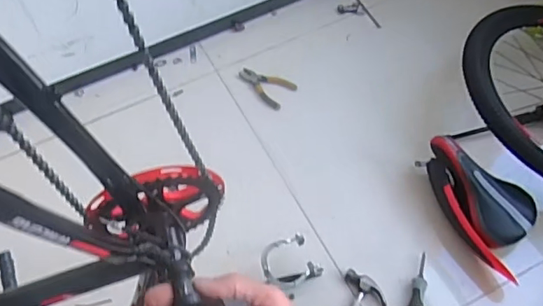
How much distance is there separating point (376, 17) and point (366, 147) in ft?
1.324

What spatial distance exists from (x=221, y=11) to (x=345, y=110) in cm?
41.0

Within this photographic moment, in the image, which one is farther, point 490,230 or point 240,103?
point 240,103

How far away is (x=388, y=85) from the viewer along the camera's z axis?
1.265 metres

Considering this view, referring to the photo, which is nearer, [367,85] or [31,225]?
[31,225]

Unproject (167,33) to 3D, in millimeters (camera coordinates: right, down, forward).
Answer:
(-261, -300, 1266)

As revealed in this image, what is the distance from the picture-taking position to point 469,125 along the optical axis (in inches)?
45.26

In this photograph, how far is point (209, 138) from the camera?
1266 mm

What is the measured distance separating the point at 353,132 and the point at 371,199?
0.565ft

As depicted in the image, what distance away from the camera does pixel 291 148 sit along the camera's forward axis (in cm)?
123.2

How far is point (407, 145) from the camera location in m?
1.187

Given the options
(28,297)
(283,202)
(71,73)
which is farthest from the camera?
(71,73)

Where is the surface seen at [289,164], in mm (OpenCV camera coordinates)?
(40, 27, 1215)

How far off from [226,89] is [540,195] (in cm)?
77.2

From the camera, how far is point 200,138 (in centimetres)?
126.5

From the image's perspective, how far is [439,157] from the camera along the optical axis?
1090mm

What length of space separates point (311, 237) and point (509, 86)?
1.743 ft

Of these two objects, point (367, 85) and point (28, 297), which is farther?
point (367, 85)

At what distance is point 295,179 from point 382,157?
0.667 ft

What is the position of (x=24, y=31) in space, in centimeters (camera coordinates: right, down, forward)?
(-57.5, -28.3, 115.7)

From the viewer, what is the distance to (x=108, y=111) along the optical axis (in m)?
1.307

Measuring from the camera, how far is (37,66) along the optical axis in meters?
1.224

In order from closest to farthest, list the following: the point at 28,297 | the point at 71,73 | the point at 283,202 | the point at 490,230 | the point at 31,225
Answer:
the point at 31,225 < the point at 28,297 < the point at 490,230 < the point at 283,202 < the point at 71,73
